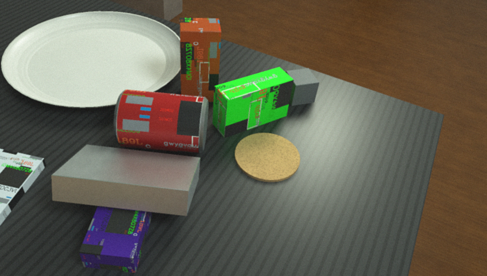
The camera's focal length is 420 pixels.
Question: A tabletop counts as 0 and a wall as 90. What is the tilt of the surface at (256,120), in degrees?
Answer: 90 deg

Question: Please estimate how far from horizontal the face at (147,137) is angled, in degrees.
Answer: 83 deg

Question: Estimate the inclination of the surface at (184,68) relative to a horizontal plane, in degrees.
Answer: 90 deg

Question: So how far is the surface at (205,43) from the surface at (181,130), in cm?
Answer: 13.7cm

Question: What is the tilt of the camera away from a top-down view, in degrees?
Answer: 47 deg

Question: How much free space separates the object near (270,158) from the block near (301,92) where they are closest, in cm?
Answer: 7.8cm

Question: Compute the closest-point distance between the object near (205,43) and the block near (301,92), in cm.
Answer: 10.7cm

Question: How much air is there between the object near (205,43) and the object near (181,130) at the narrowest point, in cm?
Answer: 5.2cm

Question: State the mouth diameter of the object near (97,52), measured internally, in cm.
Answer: 27.5cm

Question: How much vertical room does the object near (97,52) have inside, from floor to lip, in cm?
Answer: 1.9cm

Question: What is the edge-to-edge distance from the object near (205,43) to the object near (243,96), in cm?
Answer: 4.1cm

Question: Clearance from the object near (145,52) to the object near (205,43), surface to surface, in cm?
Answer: 0.7cm

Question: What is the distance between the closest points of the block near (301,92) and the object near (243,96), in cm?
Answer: 2.2cm

